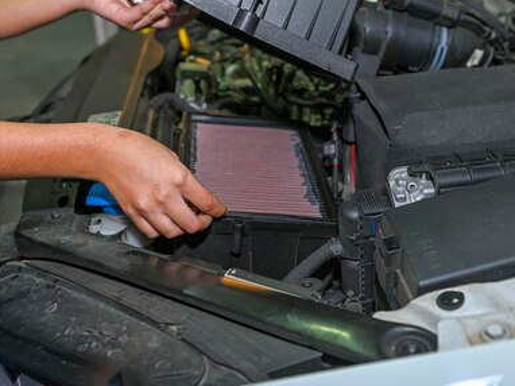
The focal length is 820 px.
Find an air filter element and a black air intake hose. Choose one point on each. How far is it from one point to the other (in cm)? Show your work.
Air filter element: at (256, 168), depth: about 109.4 cm
Black air intake hose: at (414, 42), depth: about 118.0 cm
Gap across the image: about 28.6 cm
Depth gap = 118.0 - 109.4 = 8.6 cm
Total distance = sqrt(gap across the image^2 + depth gap^2) = sqrt(28.6^2 + 8.6^2) = 29.9 cm
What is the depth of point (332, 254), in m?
0.94
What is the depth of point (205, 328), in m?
0.80
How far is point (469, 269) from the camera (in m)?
0.78
